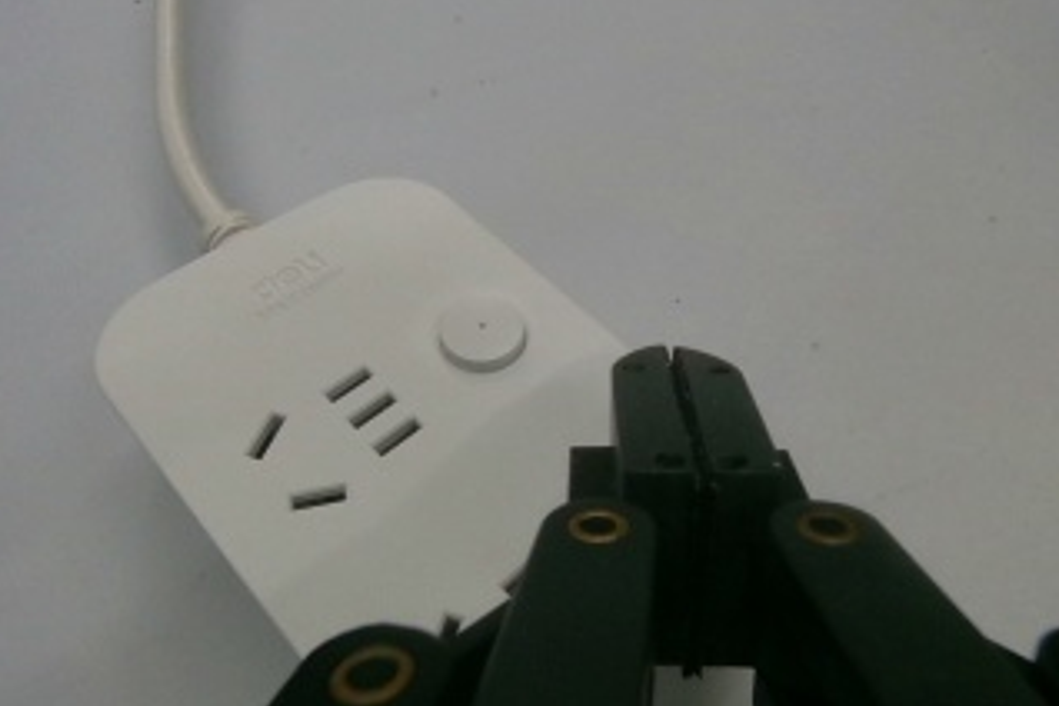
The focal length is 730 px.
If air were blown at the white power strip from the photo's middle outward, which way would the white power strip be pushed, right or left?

left

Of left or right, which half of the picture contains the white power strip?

left

